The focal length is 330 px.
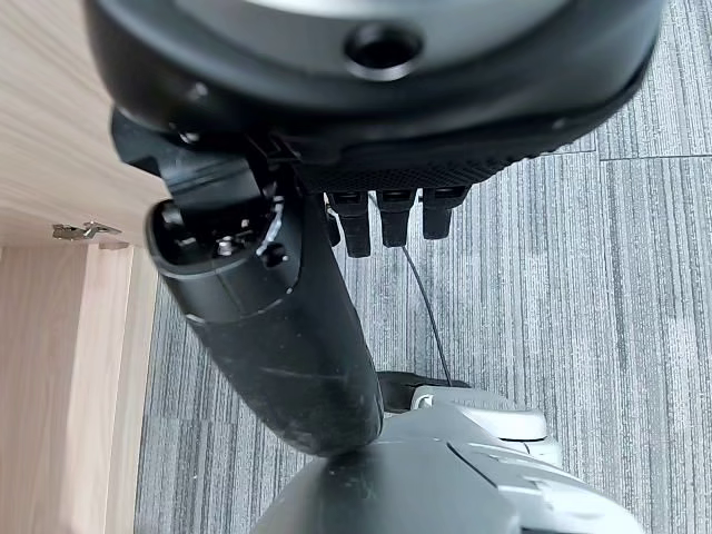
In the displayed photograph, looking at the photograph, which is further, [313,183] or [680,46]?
[680,46]

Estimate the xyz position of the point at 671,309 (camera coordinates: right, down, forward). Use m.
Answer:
(0.482, 0.050, 0.511)

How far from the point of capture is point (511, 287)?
1.823 ft

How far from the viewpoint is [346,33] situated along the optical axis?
43 mm

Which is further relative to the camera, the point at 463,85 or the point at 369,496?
the point at 369,496

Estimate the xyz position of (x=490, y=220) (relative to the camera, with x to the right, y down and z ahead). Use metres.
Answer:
(0.231, -0.097, 0.577)

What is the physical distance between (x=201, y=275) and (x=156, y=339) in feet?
2.263

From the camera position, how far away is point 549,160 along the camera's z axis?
57.5 cm

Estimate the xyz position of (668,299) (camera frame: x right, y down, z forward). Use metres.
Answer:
(0.479, 0.035, 0.513)

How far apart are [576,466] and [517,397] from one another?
0.125 m

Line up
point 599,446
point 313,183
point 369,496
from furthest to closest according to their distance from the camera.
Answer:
point 599,446 > point 369,496 > point 313,183

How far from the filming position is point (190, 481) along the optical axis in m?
0.597

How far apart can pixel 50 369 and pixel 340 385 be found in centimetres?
75.5

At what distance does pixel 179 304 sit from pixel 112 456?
0.704 metres

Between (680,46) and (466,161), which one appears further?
(680,46)

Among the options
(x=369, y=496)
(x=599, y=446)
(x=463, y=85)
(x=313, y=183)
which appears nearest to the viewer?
(x=463, y=85)

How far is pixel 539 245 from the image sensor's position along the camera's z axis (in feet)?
1.830

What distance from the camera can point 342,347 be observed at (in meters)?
0.088

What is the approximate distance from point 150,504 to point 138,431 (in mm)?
130

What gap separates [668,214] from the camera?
530mm

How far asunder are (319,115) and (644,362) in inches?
25.73

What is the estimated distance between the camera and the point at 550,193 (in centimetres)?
56.7

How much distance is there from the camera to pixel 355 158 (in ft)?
0.195
